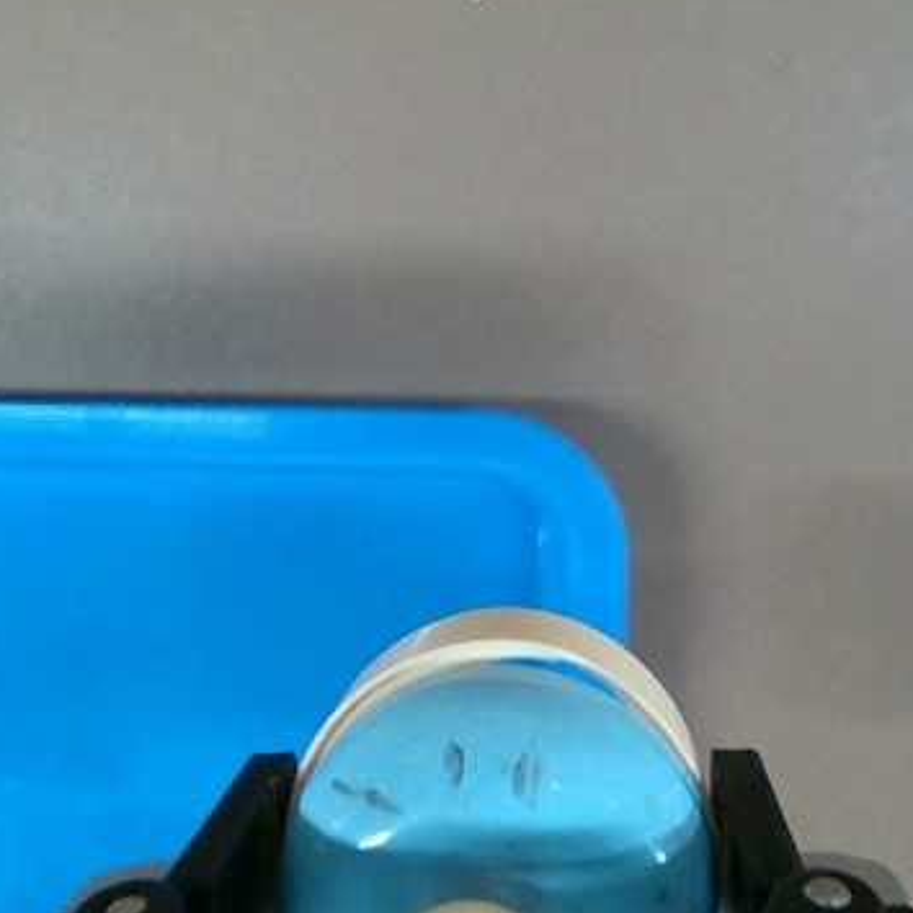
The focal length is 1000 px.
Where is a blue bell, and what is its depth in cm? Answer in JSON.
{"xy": [504, 836], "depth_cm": 11.4}
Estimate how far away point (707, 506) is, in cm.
27.3
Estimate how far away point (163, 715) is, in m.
0.298
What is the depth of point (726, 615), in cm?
27.8
